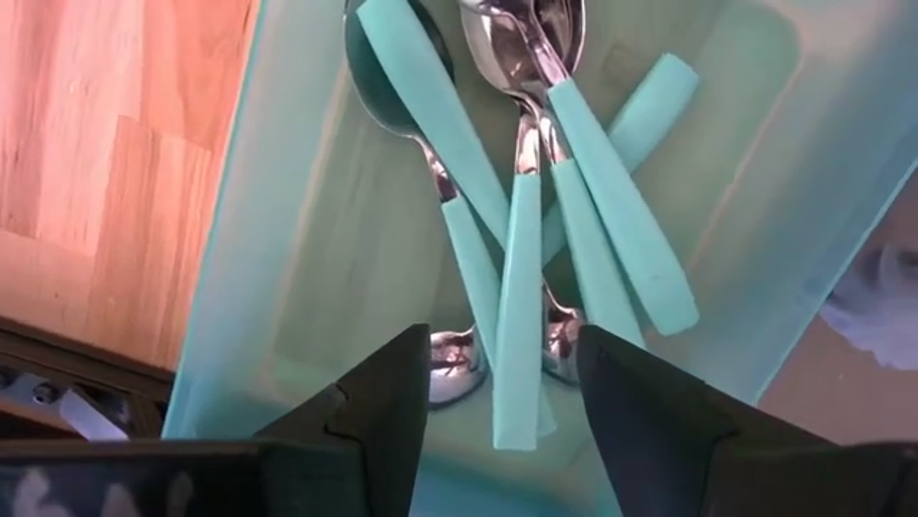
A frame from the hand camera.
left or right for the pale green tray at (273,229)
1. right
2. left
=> 2.
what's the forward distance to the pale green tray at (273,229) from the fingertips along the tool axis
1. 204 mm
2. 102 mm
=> 2.
